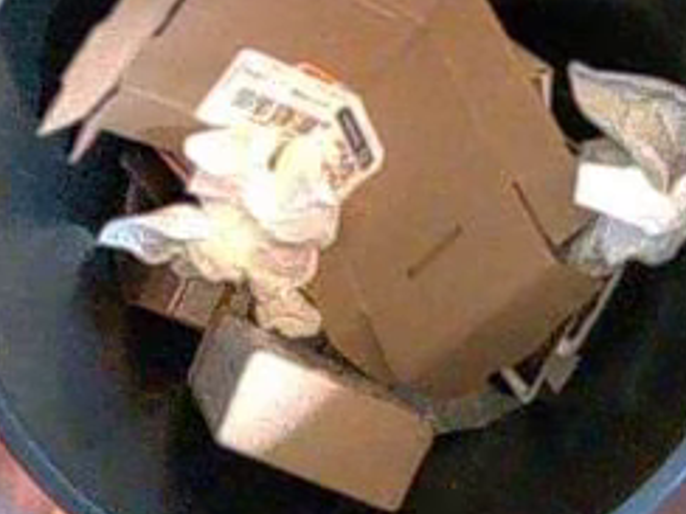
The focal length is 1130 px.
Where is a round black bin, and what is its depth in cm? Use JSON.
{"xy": [32, 380], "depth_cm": 41.3}
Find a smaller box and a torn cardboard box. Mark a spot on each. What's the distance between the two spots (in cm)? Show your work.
Smaller box: at (302, 411), depth: about 45.9 cm
Torn cardboard box: at (372, 130), depth: about 50.7 cm
Offset in the image plane: about 11.8 cm
Depth offset = 50.7 - 45.9 = 4.8 cm
Total distance = sqrt(offset in the image plane^2 + depth offset^2) = sqrt(11.8^2 + 4.8^2) = 12.7 cm
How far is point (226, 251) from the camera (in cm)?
52.3
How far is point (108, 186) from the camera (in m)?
0.532
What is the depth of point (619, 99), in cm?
43.2
